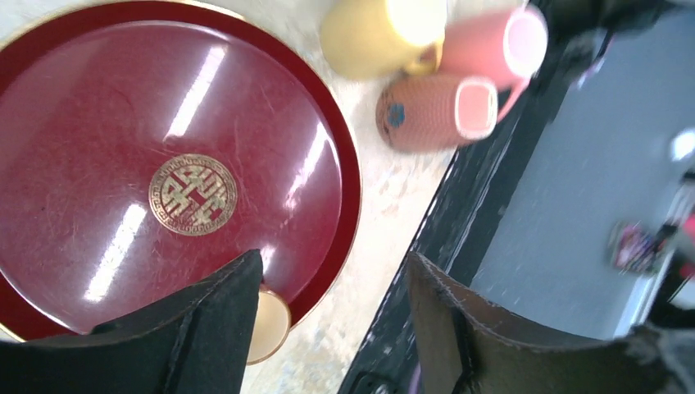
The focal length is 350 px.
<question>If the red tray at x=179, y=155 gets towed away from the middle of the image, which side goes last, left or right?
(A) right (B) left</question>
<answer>(A)</answer>
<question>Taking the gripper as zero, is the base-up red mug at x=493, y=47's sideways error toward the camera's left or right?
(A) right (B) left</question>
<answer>(A)</answer>
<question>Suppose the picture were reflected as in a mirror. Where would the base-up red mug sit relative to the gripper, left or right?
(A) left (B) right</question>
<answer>(A)</answer>
